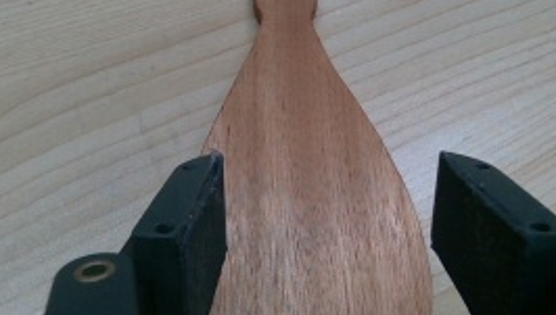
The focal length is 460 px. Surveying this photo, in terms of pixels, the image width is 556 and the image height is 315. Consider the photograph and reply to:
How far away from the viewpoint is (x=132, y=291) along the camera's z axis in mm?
64

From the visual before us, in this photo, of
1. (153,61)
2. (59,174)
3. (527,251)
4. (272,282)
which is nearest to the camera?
(527,251)

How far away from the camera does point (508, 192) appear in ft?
0.265

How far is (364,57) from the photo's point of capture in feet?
0.583

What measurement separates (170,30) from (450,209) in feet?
0.428

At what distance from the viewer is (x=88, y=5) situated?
18.1 cm

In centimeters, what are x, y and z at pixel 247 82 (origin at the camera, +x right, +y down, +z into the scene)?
(-1.1, -2.6, 16.0)

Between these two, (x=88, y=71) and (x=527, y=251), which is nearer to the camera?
(x=527, y=251)

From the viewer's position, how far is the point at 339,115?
0.156 meters

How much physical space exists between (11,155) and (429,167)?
0.469 feet

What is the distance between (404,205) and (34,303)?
11.6 centimetres

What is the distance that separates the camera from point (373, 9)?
0.618ft

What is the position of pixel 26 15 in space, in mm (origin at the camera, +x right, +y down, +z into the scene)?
(-98, -55, 177)

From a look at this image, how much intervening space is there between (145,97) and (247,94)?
0.125 ft

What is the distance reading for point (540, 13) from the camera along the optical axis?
0.193 m

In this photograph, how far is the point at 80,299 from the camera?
0.203 feet

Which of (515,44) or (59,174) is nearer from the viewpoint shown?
(59,174)

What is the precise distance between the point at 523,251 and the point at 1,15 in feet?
0.635

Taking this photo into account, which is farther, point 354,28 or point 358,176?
point 354,28

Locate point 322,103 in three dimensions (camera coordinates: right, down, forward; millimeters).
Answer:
(16, -19, 158)

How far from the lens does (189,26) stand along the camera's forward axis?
179 millimetres

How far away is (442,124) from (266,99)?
0.066 m

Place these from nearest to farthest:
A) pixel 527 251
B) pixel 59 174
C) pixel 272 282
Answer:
pixel 527 251, pixel 272 282, pixel 59 174
